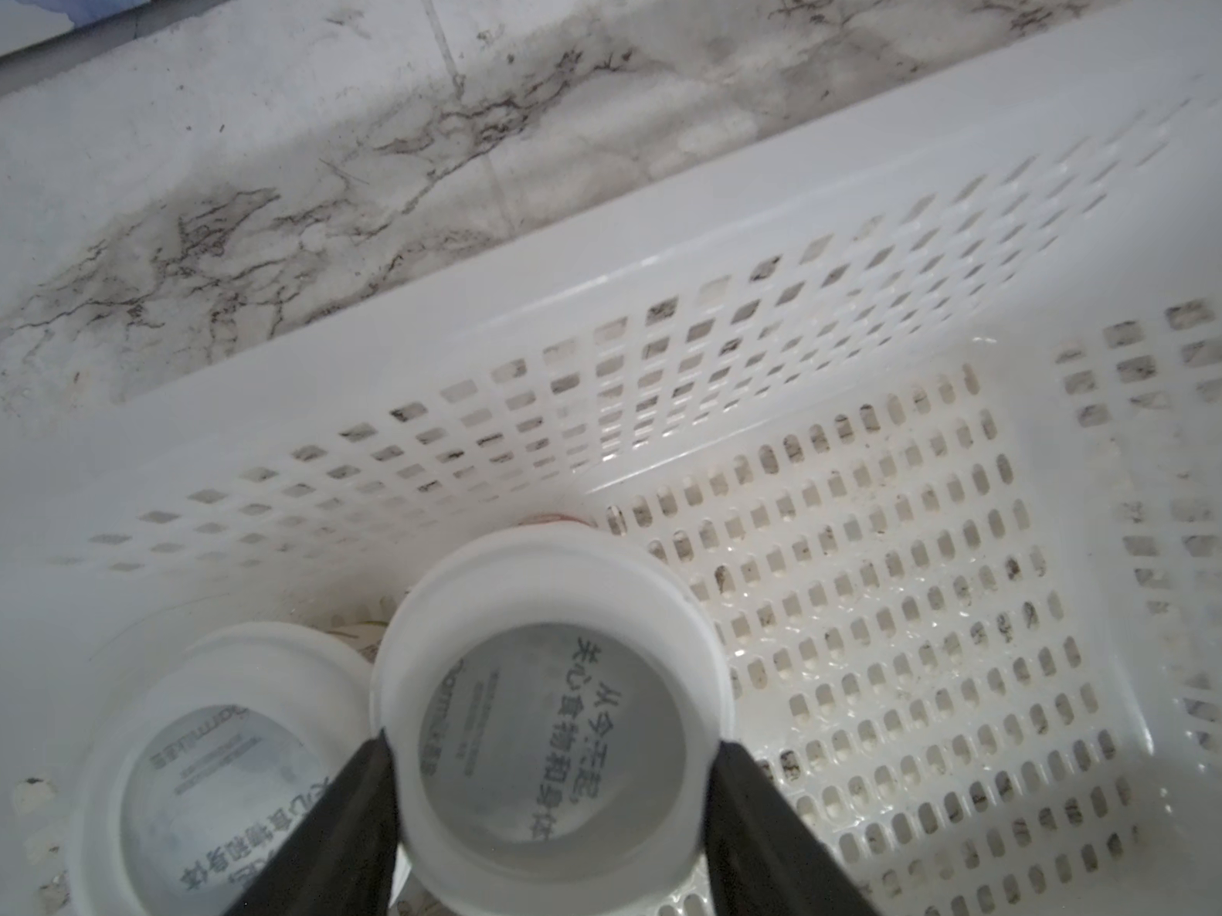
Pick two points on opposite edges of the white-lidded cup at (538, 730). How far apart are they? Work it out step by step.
Real size ≈ 5.6 cm
Edge pixels: (396, 768), (729, 680)
Apparent size = √((729 − 396)² + (768 − 680)²) = 344 px
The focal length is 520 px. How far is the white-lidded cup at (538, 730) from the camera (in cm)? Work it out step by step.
Distance from the camera = focal length × real size / apparent size = 520 × 5.6 / 344 = 8.5 cm
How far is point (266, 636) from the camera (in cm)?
10.9
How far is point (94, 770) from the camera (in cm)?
10.2
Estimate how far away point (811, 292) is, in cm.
10.9
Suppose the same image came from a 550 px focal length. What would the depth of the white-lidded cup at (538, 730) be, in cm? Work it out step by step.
Distance from the camera = focal length × real size / apparent size = 550 × 5.6 / 344 = 9.0 cm
